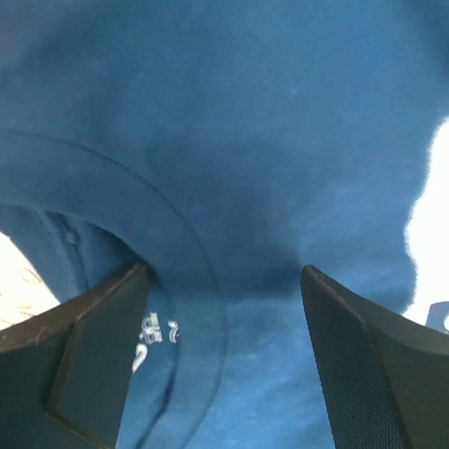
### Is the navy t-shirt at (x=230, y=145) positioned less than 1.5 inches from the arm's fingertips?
No

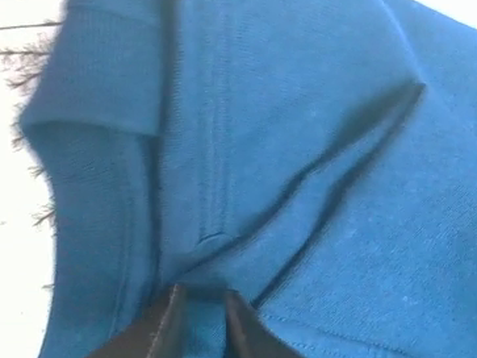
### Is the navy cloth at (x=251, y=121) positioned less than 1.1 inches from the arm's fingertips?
No

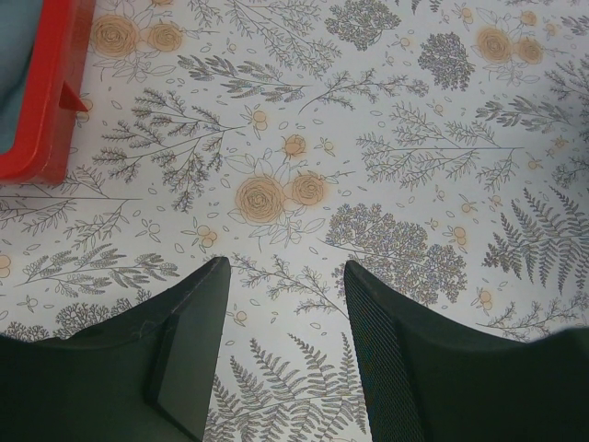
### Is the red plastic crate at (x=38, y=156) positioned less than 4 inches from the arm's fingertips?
No

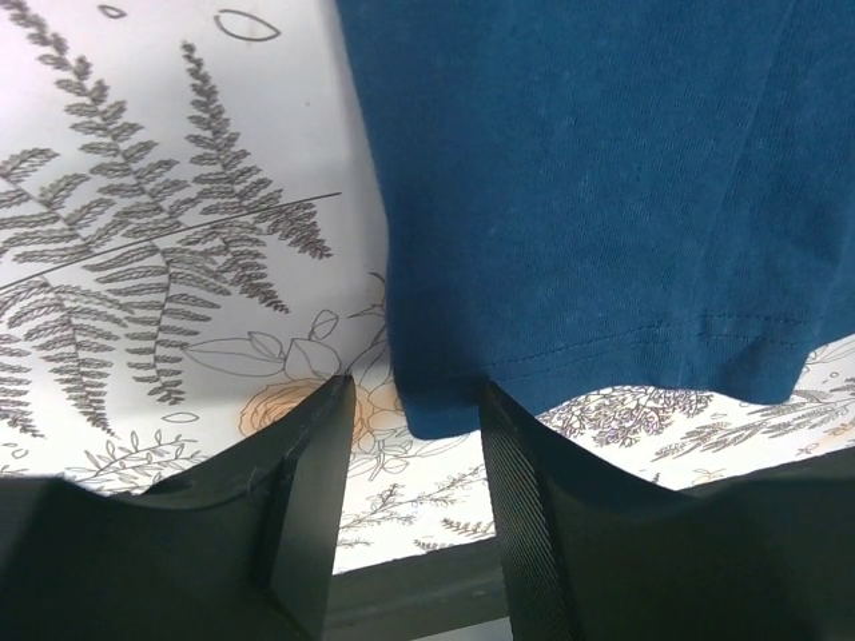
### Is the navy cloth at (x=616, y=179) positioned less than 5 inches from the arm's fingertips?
Yes

